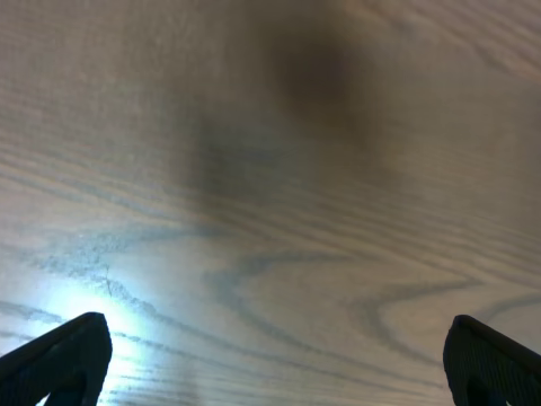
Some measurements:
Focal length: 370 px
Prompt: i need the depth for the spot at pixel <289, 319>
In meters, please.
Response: 0.262

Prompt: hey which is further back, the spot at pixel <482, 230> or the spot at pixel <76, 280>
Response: spot at pixel <482, 230>

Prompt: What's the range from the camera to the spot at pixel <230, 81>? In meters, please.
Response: 0.256

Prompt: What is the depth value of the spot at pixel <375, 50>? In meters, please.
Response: 0.281

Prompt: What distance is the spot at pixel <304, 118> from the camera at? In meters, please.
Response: 0.268

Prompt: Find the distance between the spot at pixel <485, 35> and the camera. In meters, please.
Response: 0.304

